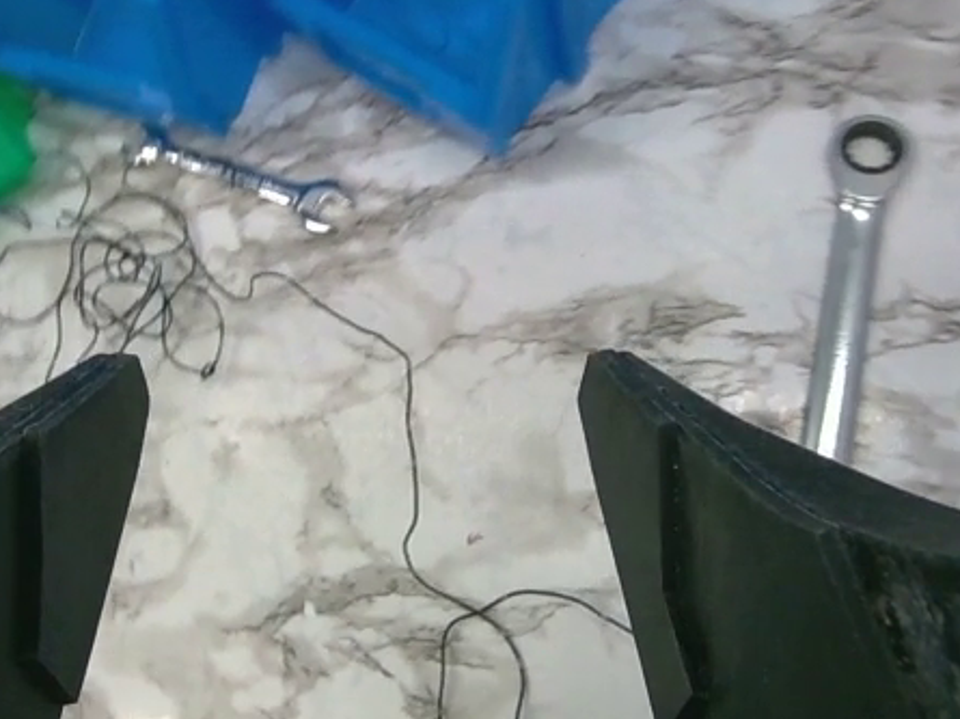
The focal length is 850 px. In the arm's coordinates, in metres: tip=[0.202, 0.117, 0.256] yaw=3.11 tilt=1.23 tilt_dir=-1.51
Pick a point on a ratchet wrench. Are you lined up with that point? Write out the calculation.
Ratchet wrench: at (844, 281)
Where the gripper would land if lowered straight down: (537, 485)
Error right in the image ≈ 0.138 m
Error up in the image ≈ 0.078 m
Image right, in the arm's axes = (cos(yaw), sin(yaw)) = (cos(3.11), sin(3.11)) = (-1.000, 0.032)
Image up, in the arm's axes = (-sin(yaw), cos(yaw)) = (-0.032, -1.000)
Move = error right × image right + error up × image up = 0.138 × (-1.000, 0.032) + 0.078 × (-0.032, -1.000) = (-0.140, -0.074) m
Goal = tip + move = (0.202, 0.117) + (-0.140, -0.074) = (0.062, 0.043) m
Distance to move = √((-0.140)² + (-0.074)²) = 0.158 m
Lined up (within 0.02 m)? 0.158 ≥ 0.02, so no
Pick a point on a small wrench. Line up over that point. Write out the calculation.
Small wrench: at (242, 171)
Where the gripper would land if lowered straight down: (537, 485)
Error right in the image ≈ -0.147 m
Error up in the image ≈ 0.171 m
Image right, in the arm's axes = (cos(yaw), sin(yaw)) = (cos(3.11), sin(3.11)) = (-1.000, 0.032)
Image up, in the arm's axes = (-sin(yaw), cos(yaw)) = (-0.032, -1.000)
Move = error right × image right + error up × image up = -0.147 × (-1.000, 0.032) + 0.171 × (-0.032, -1.000) = (0.142, -0.176) m
Goal = tip + move = (0.202, 0.117) + (0.142, -0.176) = (0.344, -0.059) m
Distance to move = √(0.142² + (-0.176)²) = 0.226 m
Already lined up (within 0.02 m)? 0.226 ≥ 0.02, so no
